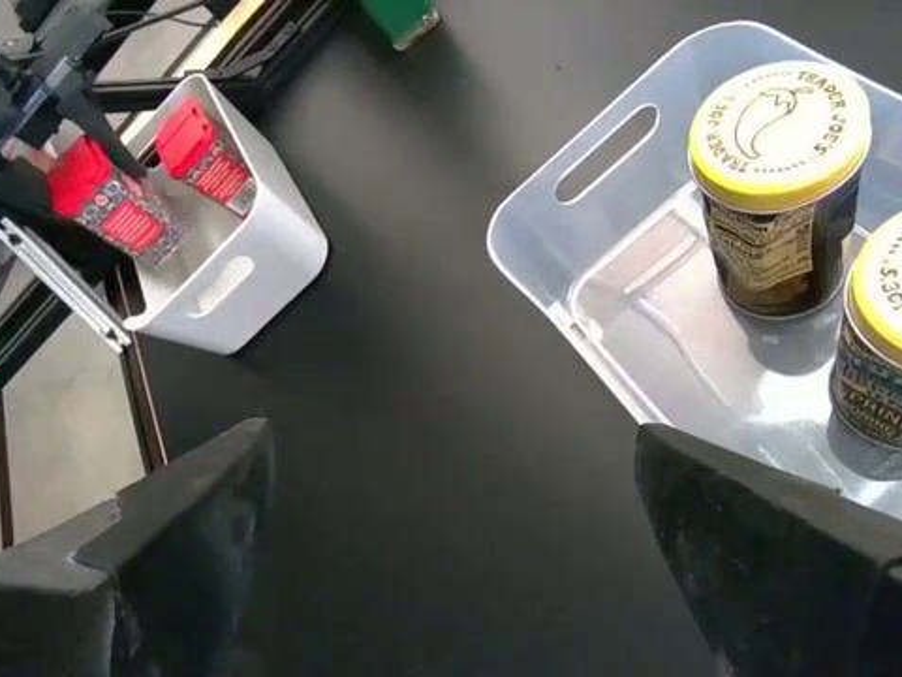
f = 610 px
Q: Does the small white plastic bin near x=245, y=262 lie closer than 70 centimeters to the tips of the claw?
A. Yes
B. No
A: A
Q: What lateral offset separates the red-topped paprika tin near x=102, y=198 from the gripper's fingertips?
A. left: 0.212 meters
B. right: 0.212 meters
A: A
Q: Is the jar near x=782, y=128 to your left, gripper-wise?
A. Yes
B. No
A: B
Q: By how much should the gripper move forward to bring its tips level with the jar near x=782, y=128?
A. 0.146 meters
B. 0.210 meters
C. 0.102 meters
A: C
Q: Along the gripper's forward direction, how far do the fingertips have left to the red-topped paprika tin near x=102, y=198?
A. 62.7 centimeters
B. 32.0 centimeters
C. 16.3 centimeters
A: B
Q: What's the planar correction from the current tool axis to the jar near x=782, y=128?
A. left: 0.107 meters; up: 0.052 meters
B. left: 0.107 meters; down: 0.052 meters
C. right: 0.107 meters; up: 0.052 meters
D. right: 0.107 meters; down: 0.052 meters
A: C
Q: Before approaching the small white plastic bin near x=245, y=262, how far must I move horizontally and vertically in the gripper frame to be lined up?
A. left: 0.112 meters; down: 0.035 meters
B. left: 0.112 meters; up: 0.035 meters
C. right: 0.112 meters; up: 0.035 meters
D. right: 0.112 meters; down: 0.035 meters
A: A
